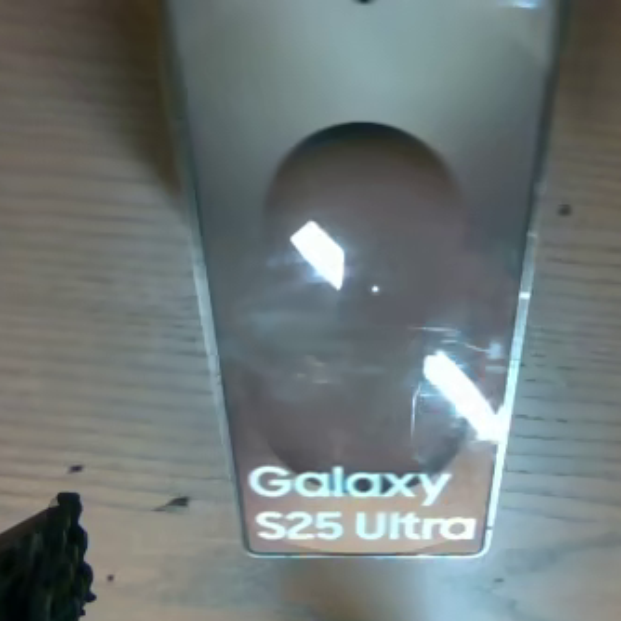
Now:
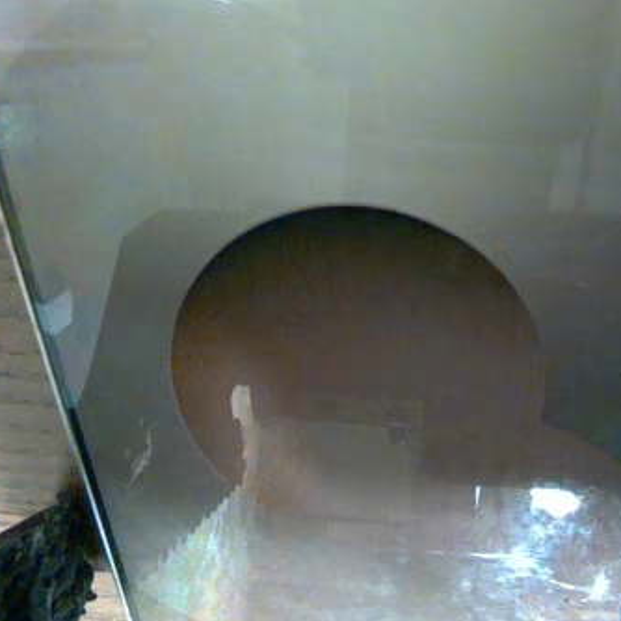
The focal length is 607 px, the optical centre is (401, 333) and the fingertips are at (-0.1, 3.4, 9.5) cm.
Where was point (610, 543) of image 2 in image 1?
[500, 320]
